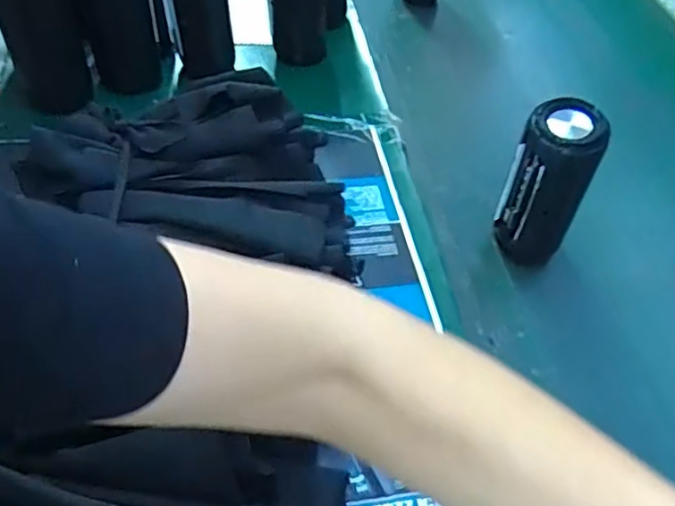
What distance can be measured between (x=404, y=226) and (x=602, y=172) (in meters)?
0.266

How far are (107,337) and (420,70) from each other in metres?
0.626

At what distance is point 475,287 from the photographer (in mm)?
557

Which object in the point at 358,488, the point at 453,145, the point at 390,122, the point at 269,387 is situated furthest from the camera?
the point at 453,145

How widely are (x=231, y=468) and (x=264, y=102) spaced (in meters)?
0.275

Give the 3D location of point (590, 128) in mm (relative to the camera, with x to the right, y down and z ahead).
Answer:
(192, -95, 470)

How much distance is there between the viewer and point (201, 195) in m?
0.453

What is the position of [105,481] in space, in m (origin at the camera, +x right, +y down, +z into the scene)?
(-0.129, 0.126, 0.353)

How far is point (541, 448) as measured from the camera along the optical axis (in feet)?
0.882

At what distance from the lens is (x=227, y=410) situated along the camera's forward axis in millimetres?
261

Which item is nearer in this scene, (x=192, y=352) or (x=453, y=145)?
(x=192, y=352)

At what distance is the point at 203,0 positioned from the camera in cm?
62.8

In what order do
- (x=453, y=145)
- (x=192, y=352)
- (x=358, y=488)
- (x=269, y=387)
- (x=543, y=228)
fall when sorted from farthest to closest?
1. (x=453, y=145)
2. (x=543, y=228)
3. (x=358, y=488)
4. (x=269, y=387)
5. (x=192, y=352)

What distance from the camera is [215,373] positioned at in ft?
0.781

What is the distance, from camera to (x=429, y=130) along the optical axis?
28.07 inches

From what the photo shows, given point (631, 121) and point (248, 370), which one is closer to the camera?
point (248, 370)

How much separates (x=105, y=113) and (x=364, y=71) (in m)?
0.311

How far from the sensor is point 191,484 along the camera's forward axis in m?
0.347

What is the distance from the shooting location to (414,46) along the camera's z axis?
0.773m

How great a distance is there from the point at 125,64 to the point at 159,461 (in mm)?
464

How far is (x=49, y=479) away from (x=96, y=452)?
26 mm

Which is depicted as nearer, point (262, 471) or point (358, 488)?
point (262, 471)

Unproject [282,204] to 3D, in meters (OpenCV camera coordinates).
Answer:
(-0.040, -0.036, 0.467)
